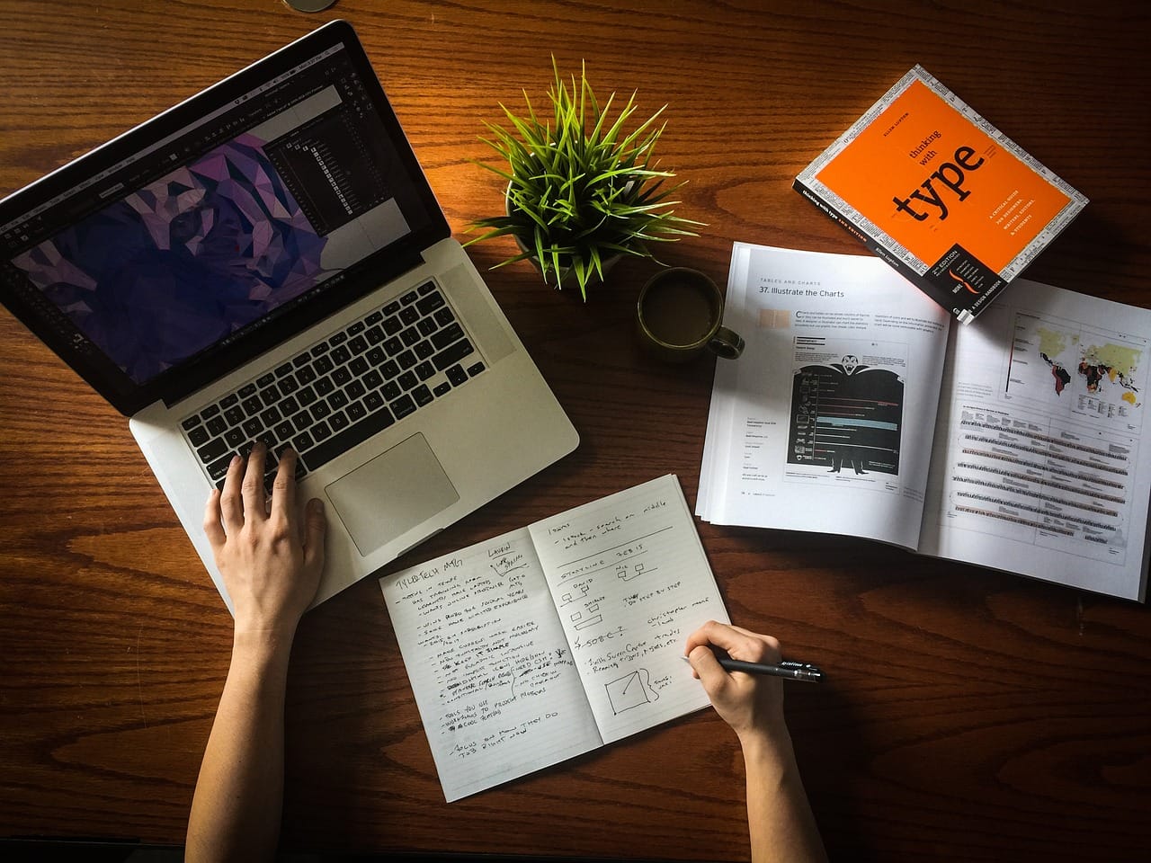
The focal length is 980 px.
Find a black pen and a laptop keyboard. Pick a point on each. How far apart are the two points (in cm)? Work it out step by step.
Black pen: pixel (775, 670), depth ≈ 83.3 cm
Laptop keyboard: pixel (340, 388), depth ≈ 87.6 cm
Difference across the image ≈ 45.0 cm
Depth difference = 87.6 − 83.3 = 4.3 cm
Straight-line distance = √(difference across the image² + depth difference²) = √(45.0² + 4.3²) = 45.2 cm
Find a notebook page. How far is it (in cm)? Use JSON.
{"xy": [488, 664], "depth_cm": 87.1}
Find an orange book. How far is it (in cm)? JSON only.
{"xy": [940, 194], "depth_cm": 89.7}
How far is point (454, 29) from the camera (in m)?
0.941
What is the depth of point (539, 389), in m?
0.884
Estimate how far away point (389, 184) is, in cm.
80.4
